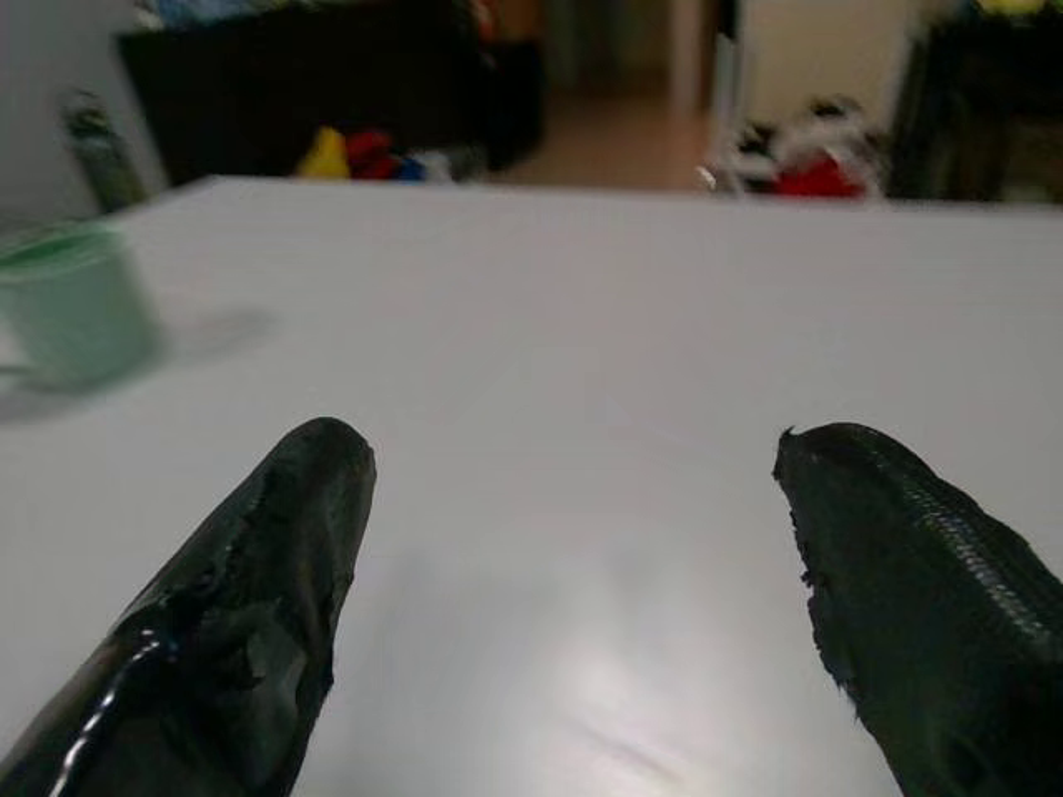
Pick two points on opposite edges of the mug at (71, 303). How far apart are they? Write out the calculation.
Physical span ≈ 10.1 cm
Endpoints: (41, 230), (103, 381)
Apparent span = √((103 - 41)² + (381 - 230)²) = 163 px
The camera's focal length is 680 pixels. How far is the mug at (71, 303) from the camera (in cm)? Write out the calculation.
Distance = focal length × physical span / apparent span = 680 × 10.1 / 163 = 42.1 cm
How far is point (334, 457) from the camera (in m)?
0.092
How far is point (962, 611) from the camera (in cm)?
6.5
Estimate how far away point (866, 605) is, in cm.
8.0
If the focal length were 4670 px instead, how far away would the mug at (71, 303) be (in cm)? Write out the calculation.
Distance = focal length × physical span / apparent span = 4670 × 10.1 / 163 = 289.4 cm
